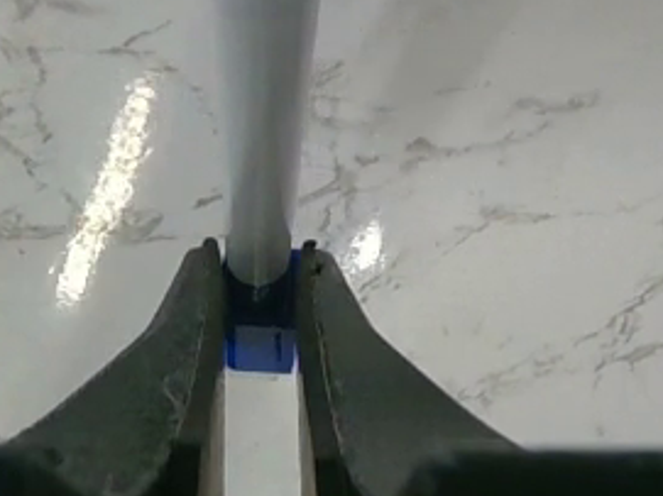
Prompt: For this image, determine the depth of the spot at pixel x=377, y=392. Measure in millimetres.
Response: 92 mm

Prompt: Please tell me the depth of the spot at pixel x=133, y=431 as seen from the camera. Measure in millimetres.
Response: 81 mm

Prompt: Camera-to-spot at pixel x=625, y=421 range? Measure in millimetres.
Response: 289 mm

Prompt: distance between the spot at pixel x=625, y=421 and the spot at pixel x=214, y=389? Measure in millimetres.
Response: 217 mm

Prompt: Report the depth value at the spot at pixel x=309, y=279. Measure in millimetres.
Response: 128 mm

